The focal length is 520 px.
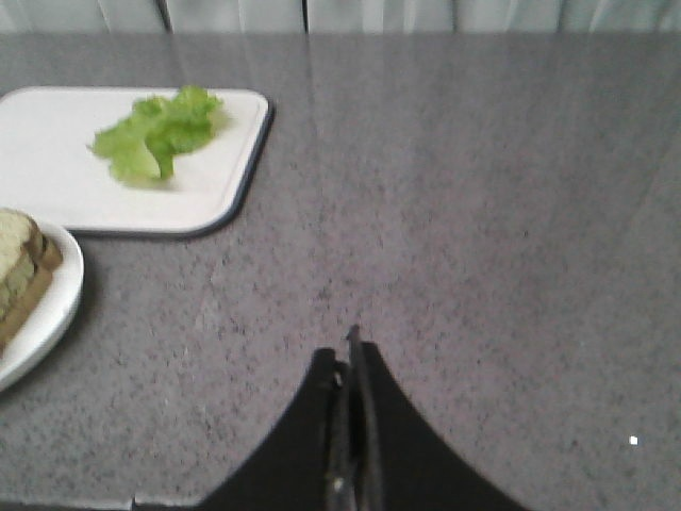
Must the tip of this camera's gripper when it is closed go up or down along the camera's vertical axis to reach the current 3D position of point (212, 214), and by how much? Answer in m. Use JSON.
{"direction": "up", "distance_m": 0.055}

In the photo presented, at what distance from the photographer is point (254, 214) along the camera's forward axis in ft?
1.422

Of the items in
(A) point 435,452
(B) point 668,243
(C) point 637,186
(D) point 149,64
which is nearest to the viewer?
(A) point 435,452

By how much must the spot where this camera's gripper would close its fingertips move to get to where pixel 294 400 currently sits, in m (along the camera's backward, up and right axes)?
(0.026, 0.005, -0.010)

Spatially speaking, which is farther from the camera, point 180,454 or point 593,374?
point 593,374

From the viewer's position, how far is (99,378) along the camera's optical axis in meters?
0.326

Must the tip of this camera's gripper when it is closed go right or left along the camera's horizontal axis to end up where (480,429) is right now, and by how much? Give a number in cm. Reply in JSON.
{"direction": "right", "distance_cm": 7.7}

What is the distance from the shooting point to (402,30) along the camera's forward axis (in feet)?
2.319

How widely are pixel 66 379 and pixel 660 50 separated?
72.1 centimetres

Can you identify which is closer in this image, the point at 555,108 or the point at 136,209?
the point at 136,209

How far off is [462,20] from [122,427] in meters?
0.629

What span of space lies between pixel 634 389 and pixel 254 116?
0.405 metres

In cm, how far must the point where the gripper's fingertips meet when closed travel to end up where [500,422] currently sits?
21.3

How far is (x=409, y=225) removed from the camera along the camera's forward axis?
1.373 feet

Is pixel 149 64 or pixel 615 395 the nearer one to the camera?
pixel 615 395

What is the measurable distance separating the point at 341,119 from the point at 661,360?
1.162 feet

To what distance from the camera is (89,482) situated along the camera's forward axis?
280 millimetres

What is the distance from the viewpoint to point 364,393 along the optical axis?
0.296 feet

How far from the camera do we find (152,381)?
0.323 meters

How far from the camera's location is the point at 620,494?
10.54 inches

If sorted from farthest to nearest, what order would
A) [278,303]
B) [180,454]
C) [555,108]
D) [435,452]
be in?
[555,108], [278,303], [180,454], [435,452]

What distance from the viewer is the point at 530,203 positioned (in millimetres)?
434

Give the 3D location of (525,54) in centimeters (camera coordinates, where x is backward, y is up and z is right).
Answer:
(-64.6, 23.0, 23.0)

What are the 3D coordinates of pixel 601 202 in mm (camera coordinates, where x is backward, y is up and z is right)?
(-431, 33, 216)

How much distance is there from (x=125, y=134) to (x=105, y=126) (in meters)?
0.055

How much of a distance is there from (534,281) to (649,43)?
0.474m

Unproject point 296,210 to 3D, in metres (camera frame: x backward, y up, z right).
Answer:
(-0.437, 0.027, -0.034)
